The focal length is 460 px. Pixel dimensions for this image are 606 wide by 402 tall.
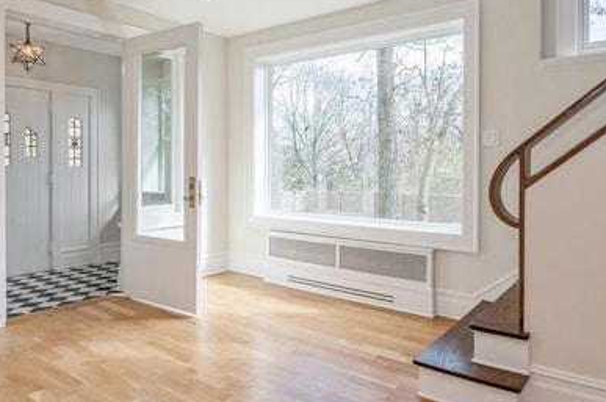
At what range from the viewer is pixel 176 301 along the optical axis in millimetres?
3924

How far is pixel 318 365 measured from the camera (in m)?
2.87

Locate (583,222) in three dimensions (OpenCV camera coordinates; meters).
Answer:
(1.35, 0.11, 2.16)

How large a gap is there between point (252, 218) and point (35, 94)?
2880 mm

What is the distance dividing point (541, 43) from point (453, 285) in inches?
77.3

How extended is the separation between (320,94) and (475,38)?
1723mm

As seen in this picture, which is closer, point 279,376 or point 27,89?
point 279,376

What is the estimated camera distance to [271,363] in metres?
2.90

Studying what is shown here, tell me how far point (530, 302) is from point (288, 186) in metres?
3.13

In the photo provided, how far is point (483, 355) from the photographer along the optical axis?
2.43 meters

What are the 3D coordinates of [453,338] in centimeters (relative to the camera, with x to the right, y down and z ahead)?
(92, 84, 276)

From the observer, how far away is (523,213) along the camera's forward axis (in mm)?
2331

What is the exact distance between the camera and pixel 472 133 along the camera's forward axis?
3578 mm

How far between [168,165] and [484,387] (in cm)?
310

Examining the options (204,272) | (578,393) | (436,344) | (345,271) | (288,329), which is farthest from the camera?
(204,272)

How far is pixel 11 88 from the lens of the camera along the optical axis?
17.0ft

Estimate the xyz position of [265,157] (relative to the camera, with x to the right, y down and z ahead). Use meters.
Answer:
(-0.41, -0.49, 5.20)

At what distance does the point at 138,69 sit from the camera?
4160mm

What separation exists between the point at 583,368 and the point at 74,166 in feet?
18.6

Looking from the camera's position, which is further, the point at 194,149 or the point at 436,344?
the point at 194,149

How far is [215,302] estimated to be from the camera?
165 inches

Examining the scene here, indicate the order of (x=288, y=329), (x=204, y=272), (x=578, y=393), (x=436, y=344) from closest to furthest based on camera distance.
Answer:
1. (x=578, y=393)
2. (x=436, y=344)
3. (x=288, y=329)
4. (x=204, y=272)

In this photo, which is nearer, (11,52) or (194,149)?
(194,149)
